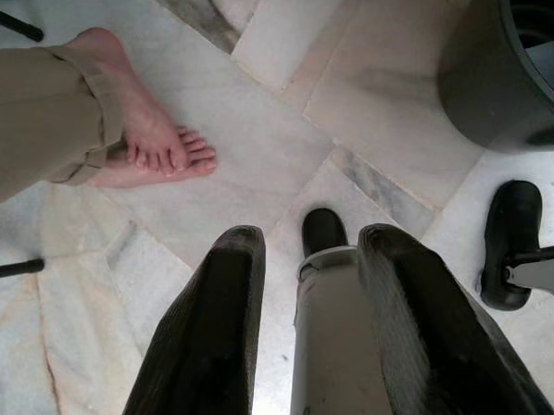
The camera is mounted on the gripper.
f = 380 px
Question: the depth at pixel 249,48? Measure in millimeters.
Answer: 650 millimeters

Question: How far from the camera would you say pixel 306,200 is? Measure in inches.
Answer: 25 inches

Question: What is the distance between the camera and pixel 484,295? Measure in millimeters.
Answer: 589 millimeters

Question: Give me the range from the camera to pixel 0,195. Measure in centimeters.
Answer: 32 centimeters

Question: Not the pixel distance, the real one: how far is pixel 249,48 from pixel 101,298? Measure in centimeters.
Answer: 53 centimeters

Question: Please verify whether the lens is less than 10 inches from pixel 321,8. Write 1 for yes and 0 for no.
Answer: 0

